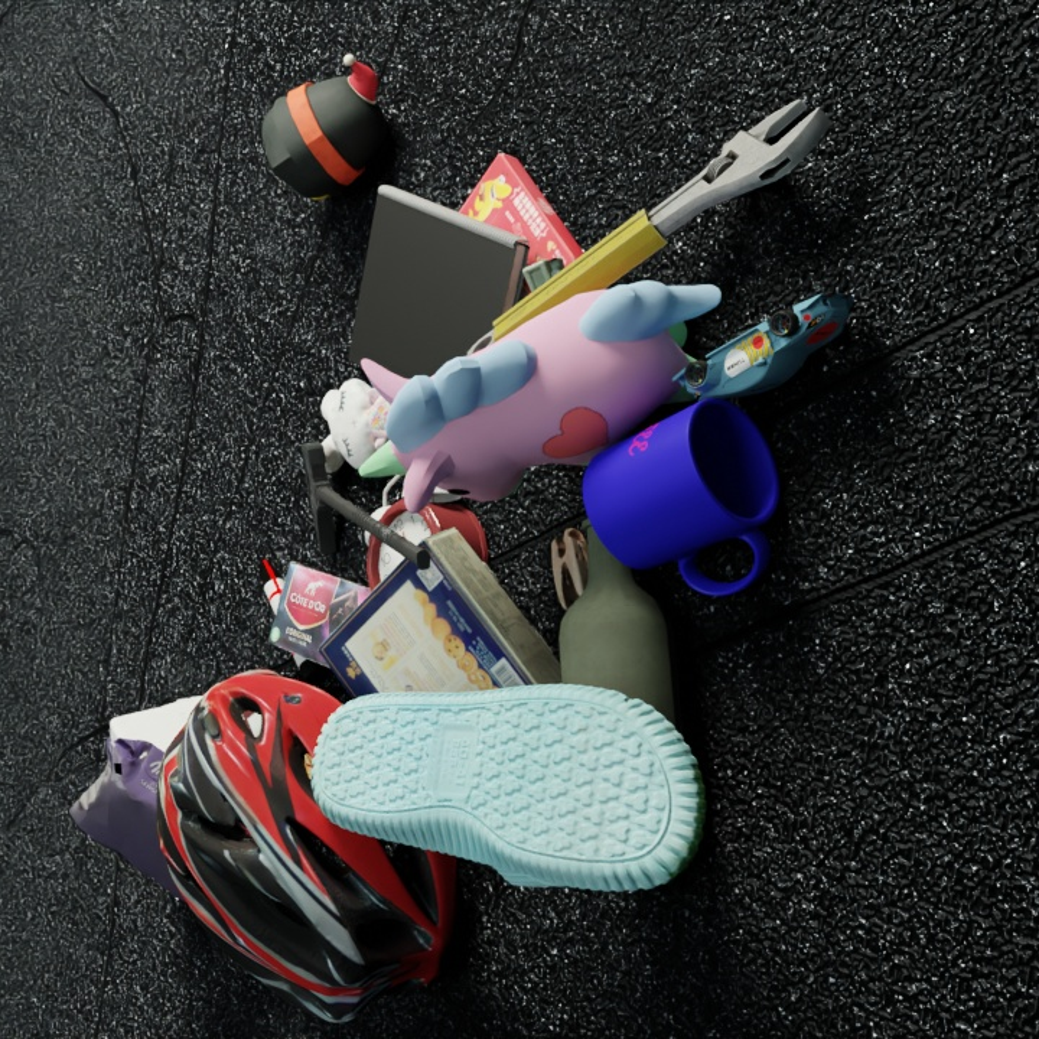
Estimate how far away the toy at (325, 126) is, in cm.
114.1
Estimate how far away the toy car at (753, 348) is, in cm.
76.4
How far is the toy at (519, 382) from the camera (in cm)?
83.2
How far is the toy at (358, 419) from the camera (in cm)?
110.3
